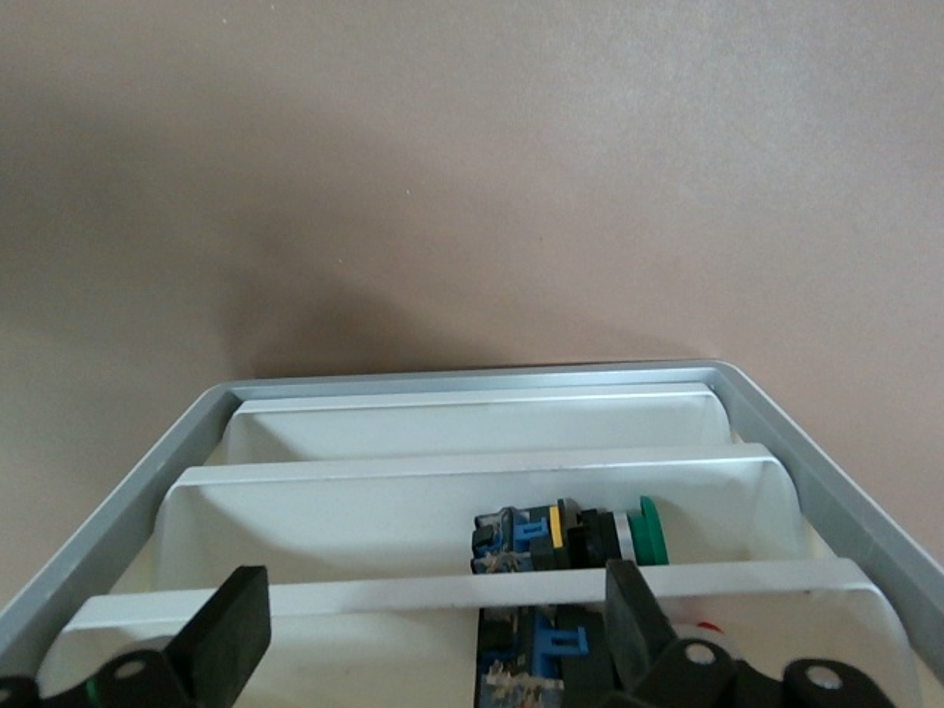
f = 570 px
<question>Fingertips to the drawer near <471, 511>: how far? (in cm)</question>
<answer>8.0</answer>
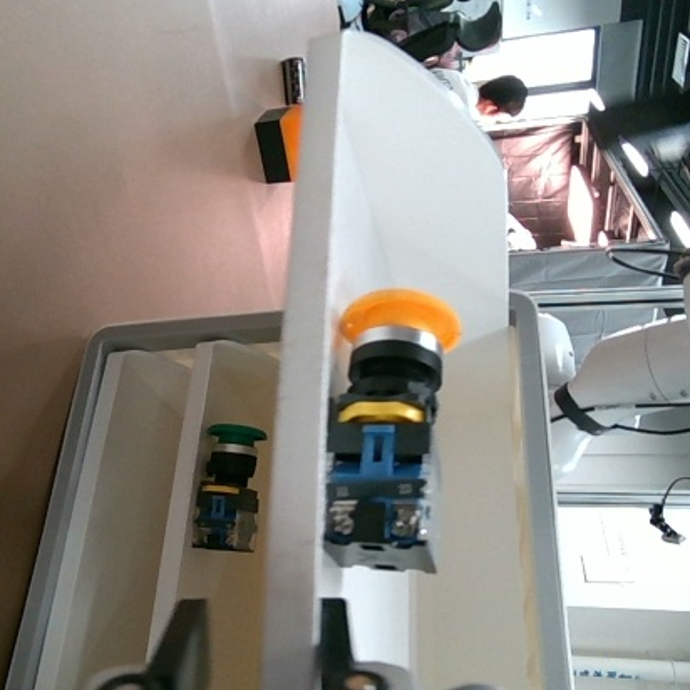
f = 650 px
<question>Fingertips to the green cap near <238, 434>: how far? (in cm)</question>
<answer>24.2</answer>
